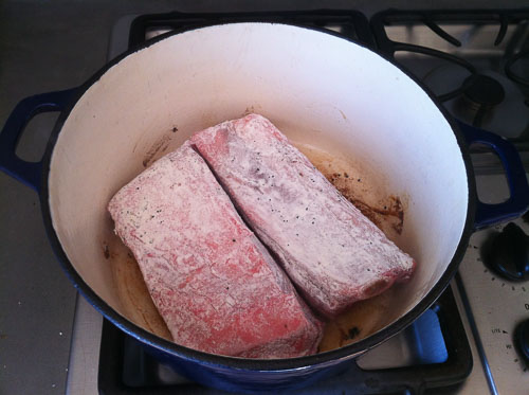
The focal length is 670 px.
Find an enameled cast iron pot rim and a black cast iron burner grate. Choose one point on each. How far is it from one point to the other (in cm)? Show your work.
Enameled cast iron pot rim: pixel (252, 362), depth ≈ 37.5 cm
Black cast iron burner grate: pixel (356, 379), depth ≈ 46.8 cm
Difference across the image ≈ 7.8 cm
Depth difference = 46.8 - 37.5 = 9.3 cm
Straight-line distance = √(difference across the image² + depth difference²) = √(7.8² + 9.3²) = 12.1 cm
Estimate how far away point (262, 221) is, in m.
0.52
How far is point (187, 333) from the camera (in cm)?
46.9
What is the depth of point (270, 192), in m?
0.53
